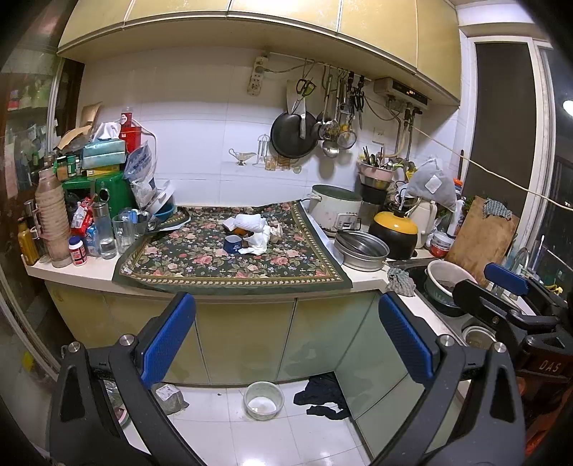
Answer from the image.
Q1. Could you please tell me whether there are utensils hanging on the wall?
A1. Yes, there are several utensils hanging on the wall.

Q2. Could you check which is nearer to the camera, the floral mat @ 201,265 or the spot at 316,175?
A2. The floral mat @ 201,265.

Q3. Can you tell me whether the spot at 426,348 or the spot at 373,394 is closer to the camera?
A3. The spot at 426,348.

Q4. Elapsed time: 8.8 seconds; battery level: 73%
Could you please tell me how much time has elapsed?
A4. The elapsed time is 8.8 seconds.

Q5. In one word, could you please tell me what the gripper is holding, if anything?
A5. Nothing

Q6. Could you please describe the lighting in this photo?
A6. Bright and fairly even

Q7. Give me the depth of the small blue cup @ 233,245. In cm, please.
A7. Approximately 74.4cm.

